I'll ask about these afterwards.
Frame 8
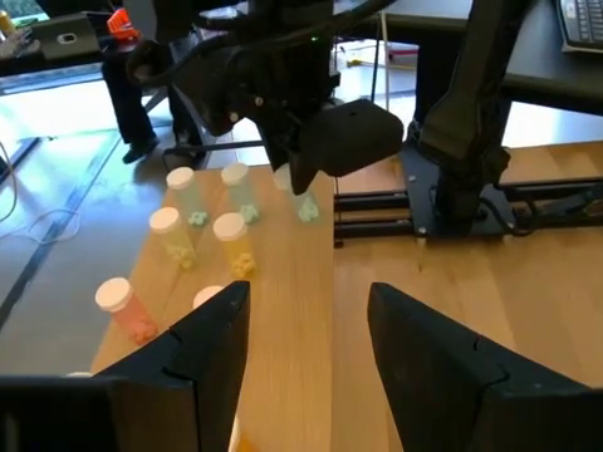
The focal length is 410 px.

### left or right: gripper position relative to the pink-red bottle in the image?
Right.

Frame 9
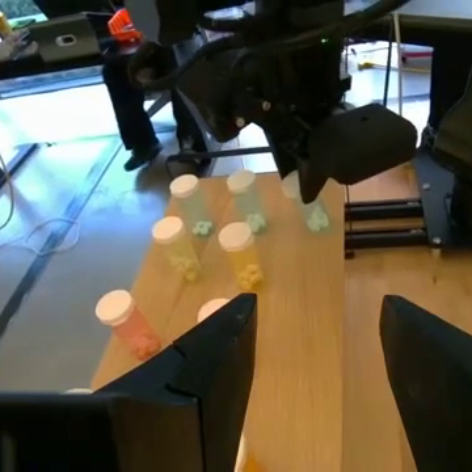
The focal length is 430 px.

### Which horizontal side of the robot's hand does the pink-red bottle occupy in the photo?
Left.

